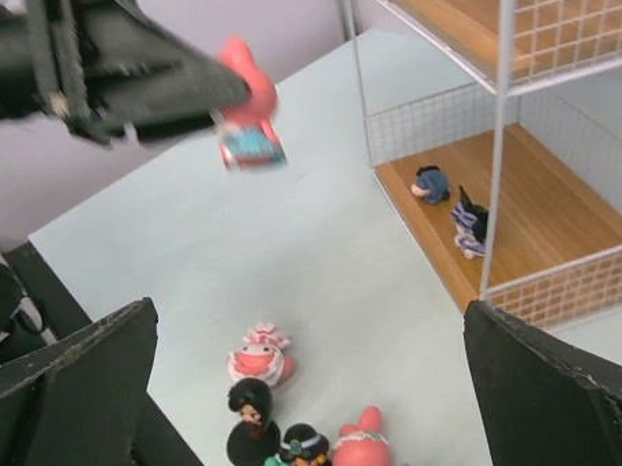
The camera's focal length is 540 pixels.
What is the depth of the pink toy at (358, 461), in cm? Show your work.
Actual size ≈ 4.2 cm
Endpoints: (332, 461), (390, 461)
Size in the image = 390 - 332 = 58 px
Distance from the camera = focal length × actual size / size in the image = 540 × 4.2 / 58 = 39.1 cm
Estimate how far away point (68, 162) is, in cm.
79.5
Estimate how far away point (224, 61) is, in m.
0.285
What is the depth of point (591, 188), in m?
0.552
